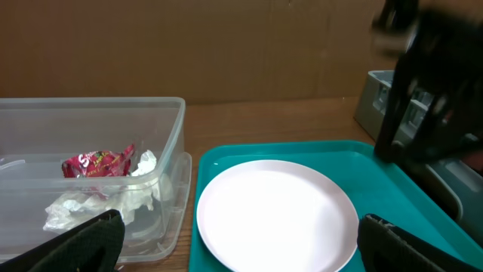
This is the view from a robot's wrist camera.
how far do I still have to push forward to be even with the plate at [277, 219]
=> Estimated 5.9 inches.
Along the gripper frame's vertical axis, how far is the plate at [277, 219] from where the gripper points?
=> It's 5.8 inches down in the gripper's frame.
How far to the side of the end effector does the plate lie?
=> Probably 1.7 inches to the right.
